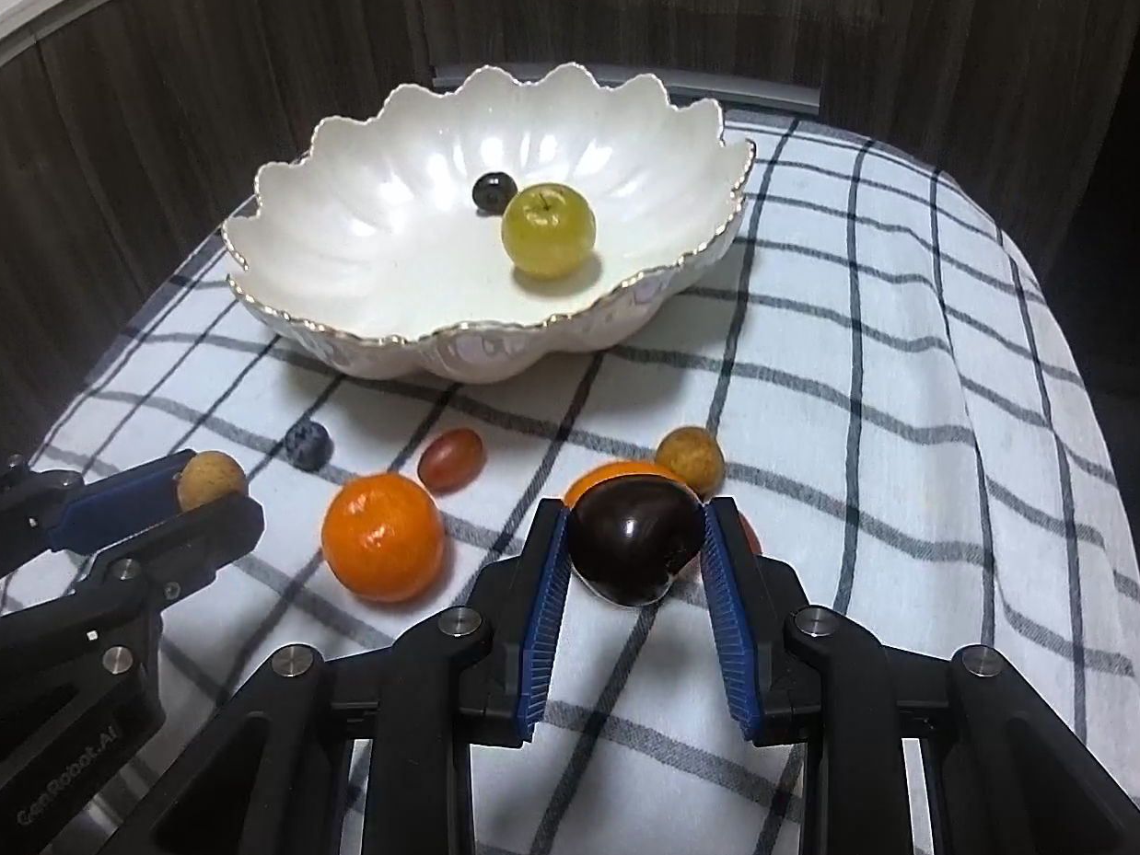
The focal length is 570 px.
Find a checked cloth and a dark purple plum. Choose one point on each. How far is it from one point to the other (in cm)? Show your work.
Checked cloth: pixel (858, 299), depth: about 28.6 cm
Dark purple plum: pixel (636, 541), depth: about 10.7 cm
Offset in the image plane: about 13.7 cm
Depth offset = 28.6 - 10.7 = 17.9 cm
Distance = sqrt(offset in the image plane^2 + depth offset^2) = sqrt(13.7^2 + 17.9^2) = 22.5 cm
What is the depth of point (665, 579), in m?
0.11
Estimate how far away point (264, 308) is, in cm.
20.0
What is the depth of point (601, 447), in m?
0.23
